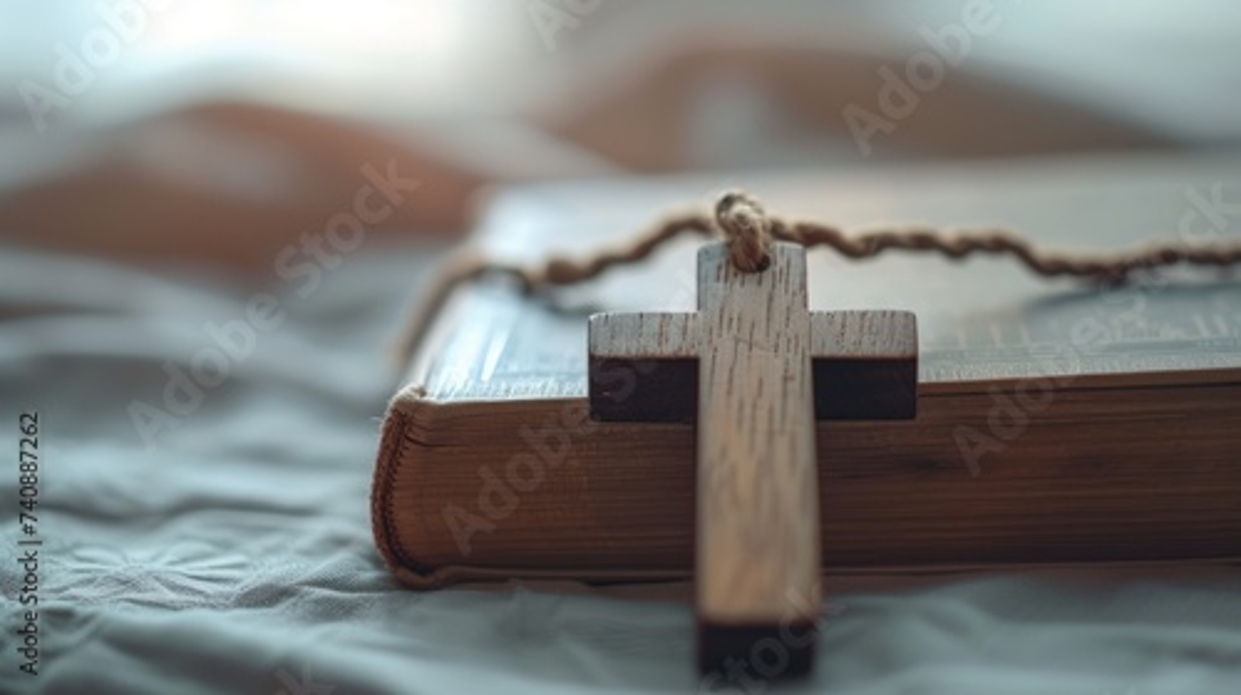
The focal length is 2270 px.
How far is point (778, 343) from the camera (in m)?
0.240
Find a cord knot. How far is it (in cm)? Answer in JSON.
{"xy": [745, 232], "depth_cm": 25.1}
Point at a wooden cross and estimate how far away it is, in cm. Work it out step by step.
Location: (753, 433)
Edges: (768, 666), (773, 244)
Size in the image = √((773 − 768)² + (666 − 244)²) = 422 px
True size ≈ 4.4 cm
Distance from the camera = focal length × true size / size in the image = 2270 × 4.4 / 422 = 23.7 cm
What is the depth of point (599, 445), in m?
0.244
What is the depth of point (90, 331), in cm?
32.7
